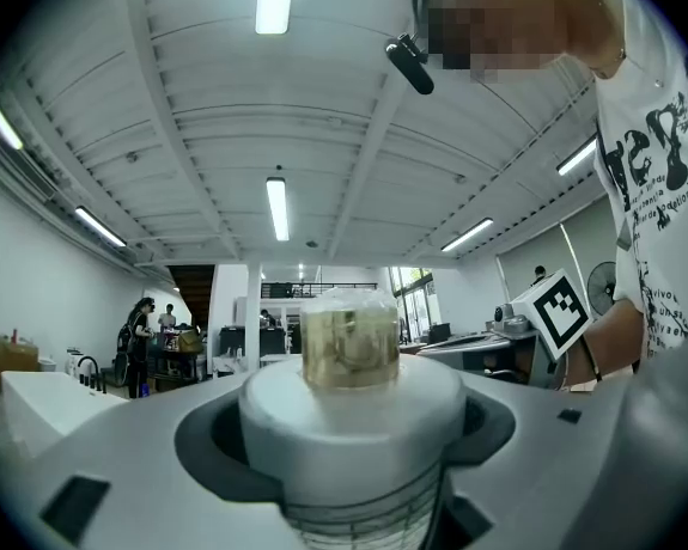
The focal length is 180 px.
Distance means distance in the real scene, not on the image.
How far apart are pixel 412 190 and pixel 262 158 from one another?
2081 mm

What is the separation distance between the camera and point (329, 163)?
1.987 meters

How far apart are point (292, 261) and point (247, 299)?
1304 mm

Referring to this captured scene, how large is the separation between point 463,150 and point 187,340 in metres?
5.608

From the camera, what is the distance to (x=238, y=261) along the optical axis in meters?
3.692

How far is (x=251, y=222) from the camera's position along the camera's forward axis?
9.674ft

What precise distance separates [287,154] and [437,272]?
6.461m

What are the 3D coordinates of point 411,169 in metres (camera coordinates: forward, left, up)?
(2.094, -0.866, 1.398)

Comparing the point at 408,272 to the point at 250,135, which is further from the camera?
the point at 408,272

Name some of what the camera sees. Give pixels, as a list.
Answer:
- bottle [349, 346]

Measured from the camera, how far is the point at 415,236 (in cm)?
383.8

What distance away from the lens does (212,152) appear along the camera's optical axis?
61.65 inches

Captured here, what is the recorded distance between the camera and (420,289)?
785.6cm

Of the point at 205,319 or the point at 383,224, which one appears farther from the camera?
the point at 205,319

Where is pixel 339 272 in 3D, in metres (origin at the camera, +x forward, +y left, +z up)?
(10.700, 0.289, 0.182)

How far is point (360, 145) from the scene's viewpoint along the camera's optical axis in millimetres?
1767

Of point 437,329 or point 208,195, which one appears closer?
point 208,195

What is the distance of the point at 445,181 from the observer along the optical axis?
2263 millimetres
